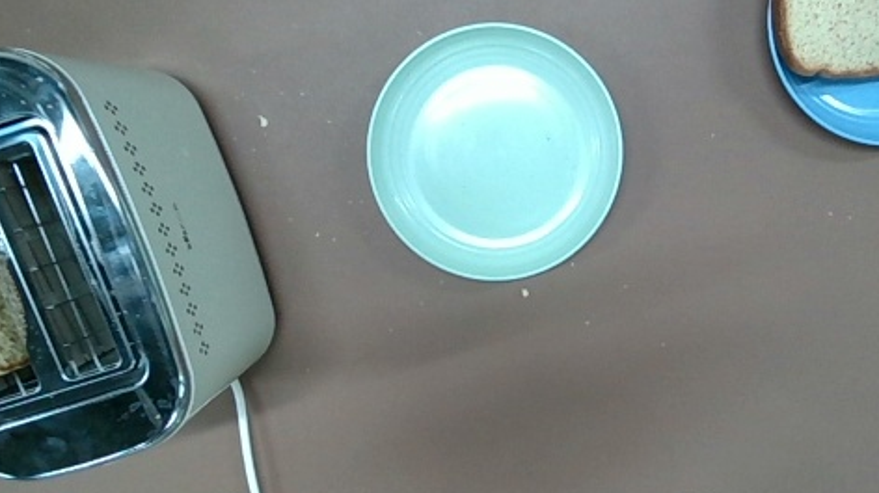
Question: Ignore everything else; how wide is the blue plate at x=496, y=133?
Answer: 19.8 cm

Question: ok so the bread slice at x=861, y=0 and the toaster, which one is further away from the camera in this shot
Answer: the bread slice

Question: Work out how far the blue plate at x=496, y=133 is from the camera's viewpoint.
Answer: 57.6 cm

